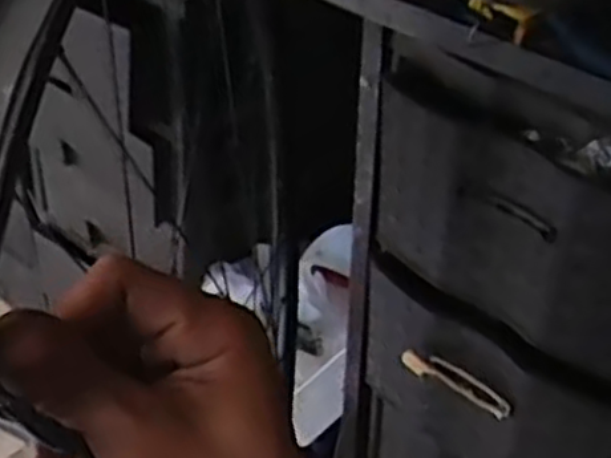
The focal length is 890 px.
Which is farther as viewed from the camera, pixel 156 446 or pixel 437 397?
pixel 437 397

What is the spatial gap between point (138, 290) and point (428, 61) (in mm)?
528

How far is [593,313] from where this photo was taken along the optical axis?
0.72 meters

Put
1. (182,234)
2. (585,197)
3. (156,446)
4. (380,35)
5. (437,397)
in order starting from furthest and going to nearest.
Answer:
(182,234) → (437,397) → (380,35) → (585,197) → (156,446)

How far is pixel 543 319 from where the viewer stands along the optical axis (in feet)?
2.50

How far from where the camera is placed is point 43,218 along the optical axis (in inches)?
57.13

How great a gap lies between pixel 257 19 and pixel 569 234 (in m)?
0.29

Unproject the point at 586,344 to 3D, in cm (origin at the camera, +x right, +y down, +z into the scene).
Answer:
(23.8, 9.8, 74.0)

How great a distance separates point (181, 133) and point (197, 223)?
0.12 m

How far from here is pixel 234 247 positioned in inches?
46.15

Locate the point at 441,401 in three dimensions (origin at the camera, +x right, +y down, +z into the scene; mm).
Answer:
(140, 177, 906)

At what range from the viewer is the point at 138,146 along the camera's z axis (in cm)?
111.9

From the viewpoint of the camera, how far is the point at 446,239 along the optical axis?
803 millimetres

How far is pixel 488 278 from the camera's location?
789mm

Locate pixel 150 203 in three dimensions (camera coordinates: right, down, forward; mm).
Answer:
(-199, -32, 1179)

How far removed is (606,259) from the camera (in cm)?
68.2

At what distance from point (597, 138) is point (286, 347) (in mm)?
326

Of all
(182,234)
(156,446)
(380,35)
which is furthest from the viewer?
(182,234)

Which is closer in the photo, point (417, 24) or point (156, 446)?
point (156, 446)

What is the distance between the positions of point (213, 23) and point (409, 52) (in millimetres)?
306

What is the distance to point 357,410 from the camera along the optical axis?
3.651ft

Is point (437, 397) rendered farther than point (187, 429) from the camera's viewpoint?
Yes

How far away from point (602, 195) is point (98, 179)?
0.80 m
